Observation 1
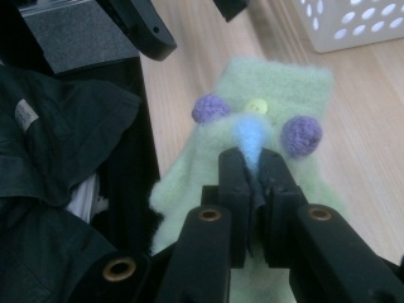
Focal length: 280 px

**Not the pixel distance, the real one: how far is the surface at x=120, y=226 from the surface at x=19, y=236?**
8.5 cm

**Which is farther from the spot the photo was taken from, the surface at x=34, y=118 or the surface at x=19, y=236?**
the surface at x=34, y=118

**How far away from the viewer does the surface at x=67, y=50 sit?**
105.1 cm

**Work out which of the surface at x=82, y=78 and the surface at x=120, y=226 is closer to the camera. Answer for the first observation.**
the surface at x=120, y=226

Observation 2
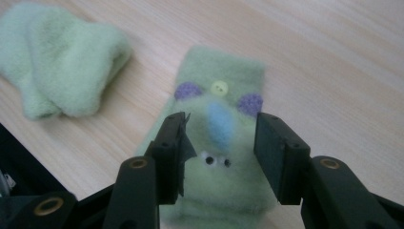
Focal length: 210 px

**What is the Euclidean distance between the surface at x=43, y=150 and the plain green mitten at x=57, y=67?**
6.1 cm

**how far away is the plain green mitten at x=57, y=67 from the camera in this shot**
14.1 cm

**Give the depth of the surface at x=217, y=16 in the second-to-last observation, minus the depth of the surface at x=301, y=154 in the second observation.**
18.1 cm

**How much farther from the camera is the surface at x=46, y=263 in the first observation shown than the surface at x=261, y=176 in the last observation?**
14.1 cm

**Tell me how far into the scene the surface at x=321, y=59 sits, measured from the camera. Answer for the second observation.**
14.9 cm

